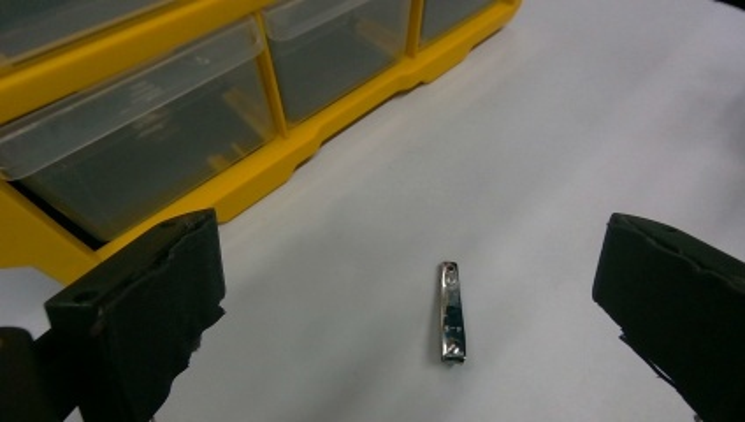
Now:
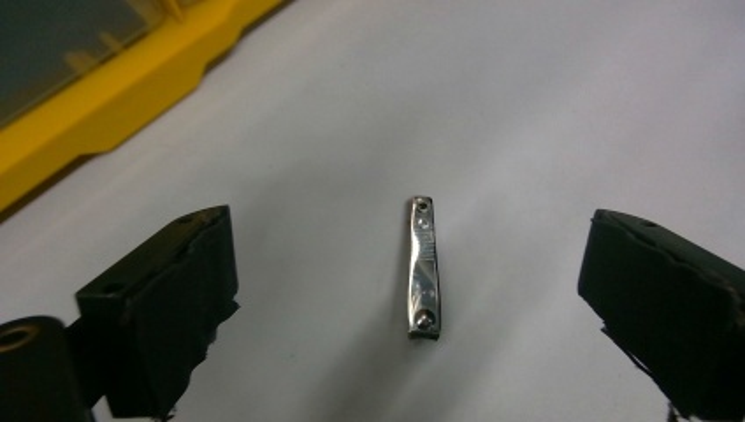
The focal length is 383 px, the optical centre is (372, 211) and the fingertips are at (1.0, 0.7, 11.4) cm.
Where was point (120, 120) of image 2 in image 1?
[236, 202]
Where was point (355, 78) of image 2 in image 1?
[399, 177]
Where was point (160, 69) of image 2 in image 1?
[269, 168]
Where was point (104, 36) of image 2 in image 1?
[235, 147]
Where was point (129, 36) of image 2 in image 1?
[252, 147]
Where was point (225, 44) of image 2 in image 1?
[311, 152]
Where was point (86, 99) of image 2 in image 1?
[219, 187]
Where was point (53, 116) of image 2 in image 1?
[197, 198]
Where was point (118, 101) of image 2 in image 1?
[239, 189]
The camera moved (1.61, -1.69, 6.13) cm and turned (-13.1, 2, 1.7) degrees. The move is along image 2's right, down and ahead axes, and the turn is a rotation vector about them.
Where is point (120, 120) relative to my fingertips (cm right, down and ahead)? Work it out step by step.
Same point in image 1: (236, 202)
Lens distortion: small
Corrected for the turn = (236, 202) rotated by (13.1, -2, -1.7) degrees = (215, 116)
Disparity in x = 215 - 120 = 95 px
Pixels from centre = 215 - 372 = -157 px
Depth = (focal length * move right - pixels from centre * move ahead) / disparity = (383 * 1.61 - (-157) * 6.13) / 95 = (616.63 - (-962.41)) / 95 = 1579.04 / 95 = 16.6 cm
Right of the camera: about -11.1 cm
Down from the camera: about -4.0 cm
From the fingertips = (right, down, depth) - fingertips = (-11.1, -4.0, 16.6) - (1.0, 0.7, 11.4) = (-12.1, -4.7, 5.2) cm
Between the fingers? no
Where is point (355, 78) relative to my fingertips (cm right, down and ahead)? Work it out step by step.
Same point in image 1: (399, 177)
Lens distortion: small
Corrected for the turn = (399, 177) rotated by (13.1, -2, -1.7) degrees = (384, 85)
Disparity in x = 384 - 355 = 29 px
Pixels from centre = 384 - 372 = 12 px
Depth = (focal length * move right - pixels from centre * move ahead) / disparity = (383 * 1.61 - 12 * 6.13) / 29 = (616.63 - 73.56) / 29 = 543.07 / 29 = 18.7 cm
Right of the camera = (x - centre x) * depth / focal length = (355 - 372) * 18.7 / 383 = -0.8 cm
Down from the camera = (y - centre y) * depth / focal length = (78 - 211) * 18.7 / 383 = -6.5 cm
From the fingertips = (right, down, depth) - fingertips = (-0.8, -6.5, 18.7) - (1.0, 0.7, 11.4) = (-1.8, -7.2, 7.3) cm
Between the fingers? no
